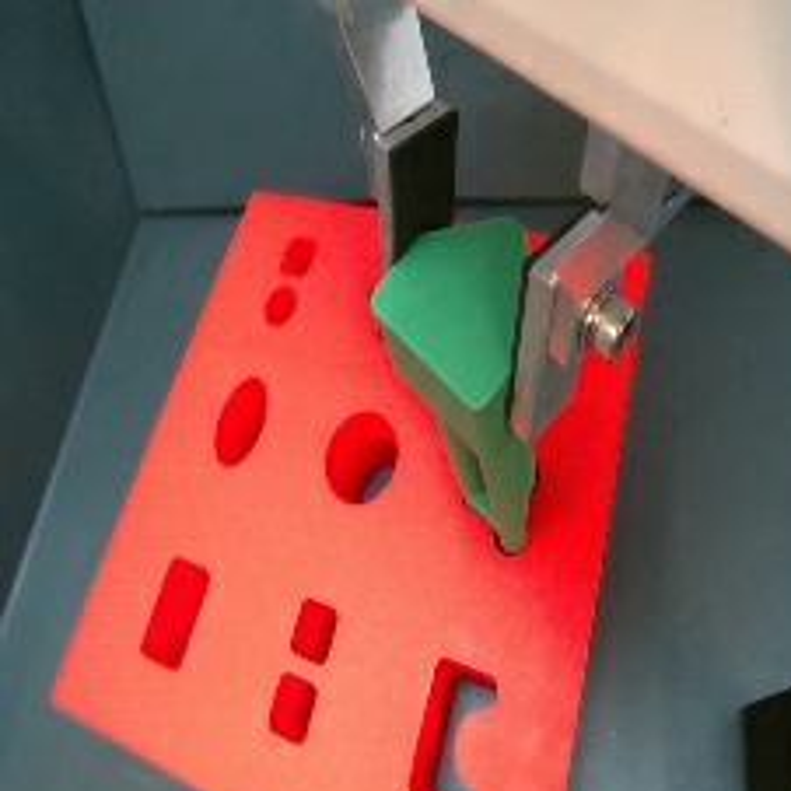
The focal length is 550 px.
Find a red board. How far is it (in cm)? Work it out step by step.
Location: (295, 649)
Edge pixels: (144, 459), (589, 637)
Span in pixels = √((589 - 144)² + (637 - 459)²) = 479 px
Real span ≈ 23.4 cm
Depth = focal length × real span / span in pixels = 550 × 23.4 / 479 = 26.9 cm
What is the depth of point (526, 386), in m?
0.13
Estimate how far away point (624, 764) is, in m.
0.25
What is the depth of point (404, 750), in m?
0.22
